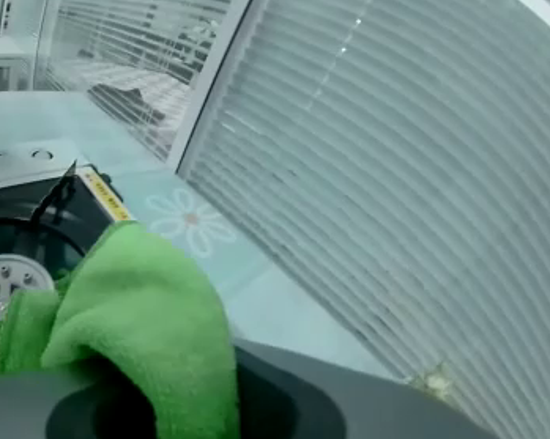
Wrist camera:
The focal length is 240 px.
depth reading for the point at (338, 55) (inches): 12.4
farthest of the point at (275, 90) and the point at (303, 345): point at (275, 90)
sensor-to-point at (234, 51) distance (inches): 14.0
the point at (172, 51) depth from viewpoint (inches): 15.7
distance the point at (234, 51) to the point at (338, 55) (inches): 6.7
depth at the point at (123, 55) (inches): 18.0
